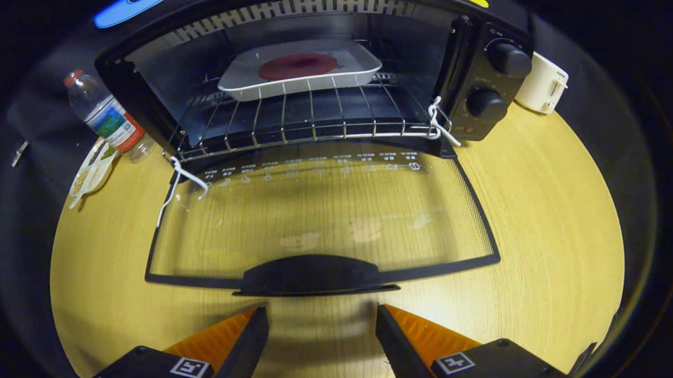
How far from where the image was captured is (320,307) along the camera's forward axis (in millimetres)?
157

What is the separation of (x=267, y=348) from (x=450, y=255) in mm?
182

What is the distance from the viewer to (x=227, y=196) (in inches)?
7.88

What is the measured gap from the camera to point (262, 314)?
12.6cm

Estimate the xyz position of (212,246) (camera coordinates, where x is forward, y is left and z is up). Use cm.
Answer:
(17.8, 11.0, -5.6)

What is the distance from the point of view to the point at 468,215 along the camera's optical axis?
0.195 meters

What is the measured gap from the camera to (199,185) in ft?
0.676

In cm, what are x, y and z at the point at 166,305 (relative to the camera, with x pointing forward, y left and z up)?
(14.8, 16.2, -12.1)

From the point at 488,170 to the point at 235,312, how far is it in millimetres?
302

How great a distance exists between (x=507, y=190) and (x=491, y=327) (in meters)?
0.167

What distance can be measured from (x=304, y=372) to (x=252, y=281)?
0.102 metres

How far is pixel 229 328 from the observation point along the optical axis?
97 millimetres

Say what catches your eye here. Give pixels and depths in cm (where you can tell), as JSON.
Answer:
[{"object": "plastic water bottle", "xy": [103, 116]}, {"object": "wire rack", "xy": [300, 123]}, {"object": "white appliance", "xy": [541, 83]}, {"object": "snack packet", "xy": [90, 173]}, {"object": "black toaster oven", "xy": [485, 77], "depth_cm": 14.1}, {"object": "white tray", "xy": [259, 74]}]

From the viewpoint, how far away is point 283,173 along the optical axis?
0.210 meters

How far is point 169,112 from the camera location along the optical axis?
0.172 metres

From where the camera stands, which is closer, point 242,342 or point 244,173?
point 242,342

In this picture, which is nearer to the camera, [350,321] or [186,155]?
[350,321]

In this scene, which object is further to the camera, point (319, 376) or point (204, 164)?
point (204, 164)
